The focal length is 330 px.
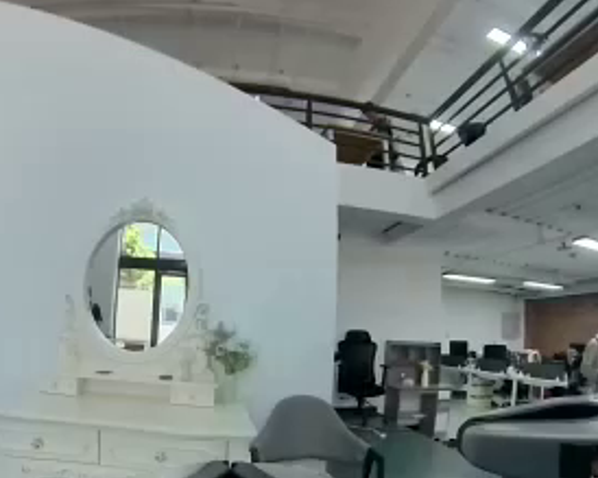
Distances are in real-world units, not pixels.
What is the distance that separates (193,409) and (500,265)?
628.9cm

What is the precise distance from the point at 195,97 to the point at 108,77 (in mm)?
493

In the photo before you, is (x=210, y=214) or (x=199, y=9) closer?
(x=210, y=214)

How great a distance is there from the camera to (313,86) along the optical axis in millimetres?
5676

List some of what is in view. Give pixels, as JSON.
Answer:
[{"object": "oval mirror", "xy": [142, 280]}]

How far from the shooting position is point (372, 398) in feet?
14.811

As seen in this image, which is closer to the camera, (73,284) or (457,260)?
(73,284)

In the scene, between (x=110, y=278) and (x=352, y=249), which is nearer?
(x=110, y=278)

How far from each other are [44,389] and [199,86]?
164.1 cm

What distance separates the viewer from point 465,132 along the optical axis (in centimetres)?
395.8

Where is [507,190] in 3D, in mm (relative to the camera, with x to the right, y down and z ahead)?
(2067, -526, 3178)

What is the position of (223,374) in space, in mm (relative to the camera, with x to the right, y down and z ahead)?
(-302, 559, 1257)

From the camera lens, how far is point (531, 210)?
3.865m

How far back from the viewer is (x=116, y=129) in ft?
4.790

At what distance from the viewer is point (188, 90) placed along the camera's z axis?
1640mm

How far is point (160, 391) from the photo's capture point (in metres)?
1.126

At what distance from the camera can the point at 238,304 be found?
140.7cm

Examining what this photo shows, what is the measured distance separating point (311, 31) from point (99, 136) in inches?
175.32
